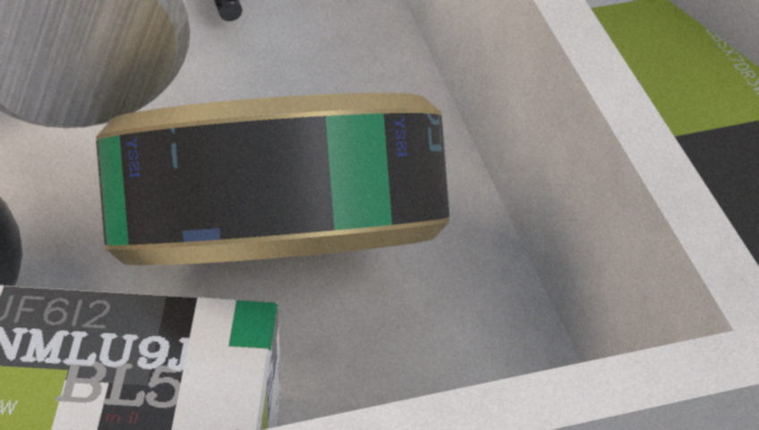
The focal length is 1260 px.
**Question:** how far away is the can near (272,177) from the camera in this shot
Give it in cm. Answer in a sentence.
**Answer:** The can near (272,177) lies at roughly 27.2 cm from the camera.

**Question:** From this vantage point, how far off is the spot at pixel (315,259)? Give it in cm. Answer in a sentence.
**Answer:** The distance between the lens and the spot at pixel (315,259) is 34.9 cm.

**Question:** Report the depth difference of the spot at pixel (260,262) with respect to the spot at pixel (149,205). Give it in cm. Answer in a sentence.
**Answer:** The depth of the spot at pixel (260,262) exceeds that of the spot at pixel (149,205) by 6.7 cm.

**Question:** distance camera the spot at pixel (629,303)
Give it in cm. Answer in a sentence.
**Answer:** The photo places the spot at pixel (629,303) at a depth of 29.0 cm.

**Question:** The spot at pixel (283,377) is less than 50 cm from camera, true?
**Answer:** Yep.

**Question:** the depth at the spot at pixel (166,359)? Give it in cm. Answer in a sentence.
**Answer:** The spot at pixel (166,359) has a depth from the camera of 27.7 cm.

